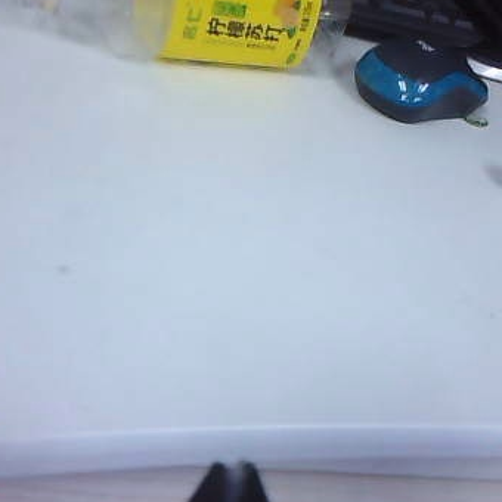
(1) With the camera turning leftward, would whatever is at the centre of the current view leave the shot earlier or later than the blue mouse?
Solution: later
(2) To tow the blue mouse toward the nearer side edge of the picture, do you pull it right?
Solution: yes
